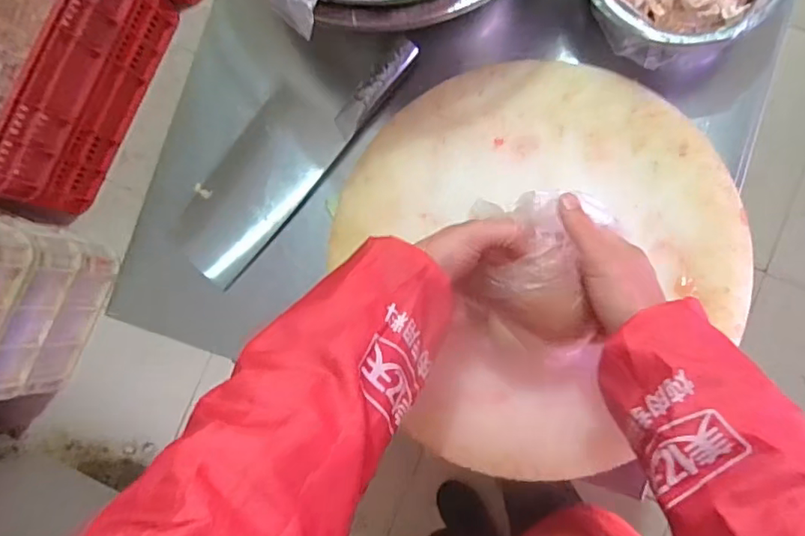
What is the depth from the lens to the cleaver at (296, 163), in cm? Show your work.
Opposite edges: (404, 38), (204, 277)
Physical size across the line of sight ≈ 33.5 cm
Size in the image = √((404 − 204)² + (277 − 38)²) = 312 px
Focal length ≈ 560 px
Depth = focal length × physical size ÷ size in the image = 560 × 33.5 ÷ 312 = 60.1 cm
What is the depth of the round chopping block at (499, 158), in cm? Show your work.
Opposite edges: (327, 263), (752, 263)
Physical size across the line of sight ≈ 41.2 cm
Size in the image = 752 − 327 = 425 px
Depth = focal length × physical size ÷ size in the image = 560 × 41.2 ÷ 425 = 54.3 cm
